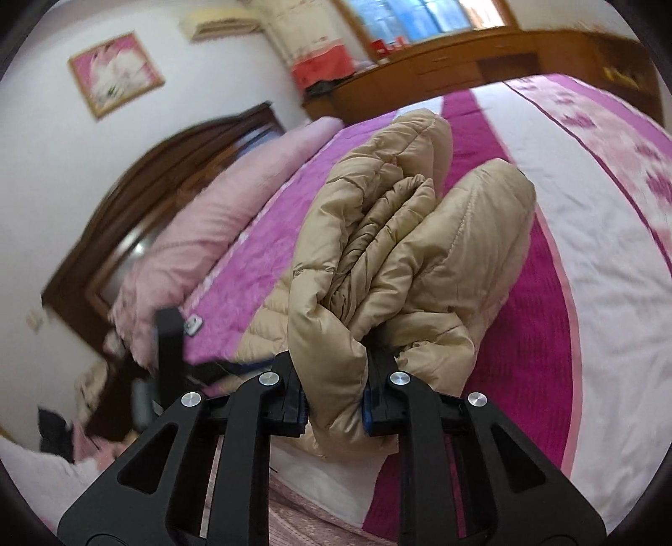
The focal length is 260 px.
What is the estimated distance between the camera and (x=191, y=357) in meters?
0.528

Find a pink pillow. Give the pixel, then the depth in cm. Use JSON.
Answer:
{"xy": [219, 210], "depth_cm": 89.5}

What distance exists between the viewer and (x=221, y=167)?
4.500ft

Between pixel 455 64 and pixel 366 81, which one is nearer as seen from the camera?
pixel 455 64

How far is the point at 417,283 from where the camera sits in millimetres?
110

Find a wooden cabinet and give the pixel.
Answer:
[483, 51]

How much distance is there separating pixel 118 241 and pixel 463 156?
4.801ft

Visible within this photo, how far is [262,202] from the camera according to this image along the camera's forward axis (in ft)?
3.445

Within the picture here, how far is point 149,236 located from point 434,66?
228.8cm

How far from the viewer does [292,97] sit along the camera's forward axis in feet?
6.709

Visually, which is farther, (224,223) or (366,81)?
(366,81)

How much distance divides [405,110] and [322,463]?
1561 mm

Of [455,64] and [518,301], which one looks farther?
[455,64]

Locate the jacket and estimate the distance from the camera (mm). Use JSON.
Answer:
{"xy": [378, 269], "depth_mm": 110}

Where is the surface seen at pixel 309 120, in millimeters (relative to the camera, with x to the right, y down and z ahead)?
(-233, -1457, 2221)

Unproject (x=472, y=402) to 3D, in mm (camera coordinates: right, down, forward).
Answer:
(46, 45, 67)

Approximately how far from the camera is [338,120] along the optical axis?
1.573 m

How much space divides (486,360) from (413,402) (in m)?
0.225

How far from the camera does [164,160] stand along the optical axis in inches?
44.75

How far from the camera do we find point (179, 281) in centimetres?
75.2

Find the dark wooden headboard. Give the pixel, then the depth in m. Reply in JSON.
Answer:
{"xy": [126, 210], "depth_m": 0.974}
